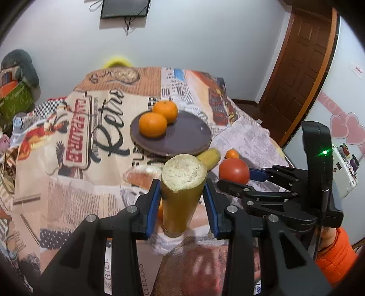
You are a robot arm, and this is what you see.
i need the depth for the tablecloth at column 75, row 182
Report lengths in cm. Roughly 18.7 cm from the viewpoint.
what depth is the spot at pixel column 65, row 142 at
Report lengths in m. Somewhere near 0.223 m.
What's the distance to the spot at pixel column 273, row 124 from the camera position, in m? Looks like 1.835 m.
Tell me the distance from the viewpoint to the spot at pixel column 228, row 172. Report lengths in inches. Approximately 7.2 in.
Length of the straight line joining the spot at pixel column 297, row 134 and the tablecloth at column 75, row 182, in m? Looks like 1.566 m.
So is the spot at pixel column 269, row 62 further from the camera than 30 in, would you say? yes
